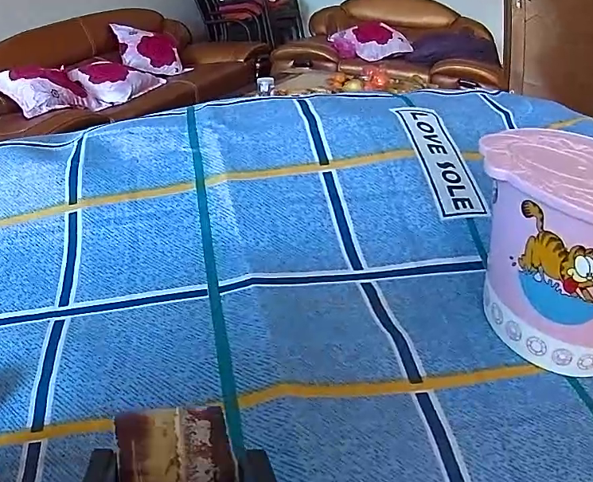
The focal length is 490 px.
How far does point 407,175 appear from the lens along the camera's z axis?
29.8cm

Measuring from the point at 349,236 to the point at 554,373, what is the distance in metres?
0.134

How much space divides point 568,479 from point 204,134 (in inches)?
10.77

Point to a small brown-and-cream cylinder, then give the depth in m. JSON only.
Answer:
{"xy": [177, 465], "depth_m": 0.096}

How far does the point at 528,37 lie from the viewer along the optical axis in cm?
339.0

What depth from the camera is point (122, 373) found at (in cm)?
18.9

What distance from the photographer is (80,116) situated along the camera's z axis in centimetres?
186.5

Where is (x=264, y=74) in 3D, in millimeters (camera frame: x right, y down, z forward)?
(-167, -1139, 3216)

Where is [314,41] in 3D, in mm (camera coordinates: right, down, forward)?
(187, -1414, 3276)

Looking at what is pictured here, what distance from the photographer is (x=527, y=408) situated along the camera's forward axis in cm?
18.0

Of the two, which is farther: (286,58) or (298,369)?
(286,58)

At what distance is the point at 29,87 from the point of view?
1929 mm

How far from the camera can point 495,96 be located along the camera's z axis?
14.46 inches

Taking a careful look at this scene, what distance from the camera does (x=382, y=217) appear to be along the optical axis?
11.24 inches

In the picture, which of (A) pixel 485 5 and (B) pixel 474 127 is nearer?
(B) pixel 474 127

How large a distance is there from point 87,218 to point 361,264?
0.161m

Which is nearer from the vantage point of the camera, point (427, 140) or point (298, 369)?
point (298, 369)

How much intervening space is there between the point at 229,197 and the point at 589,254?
196 mm
